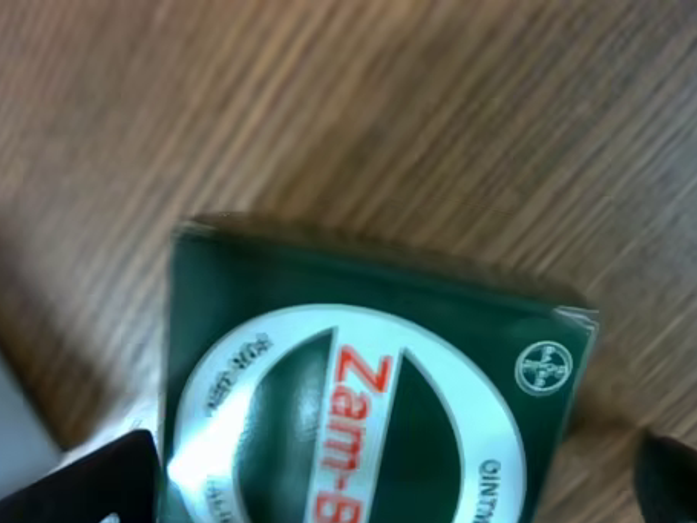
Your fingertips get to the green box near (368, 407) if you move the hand 0.6 cm to the left, 2.3 cm up and 1.3 cm back.
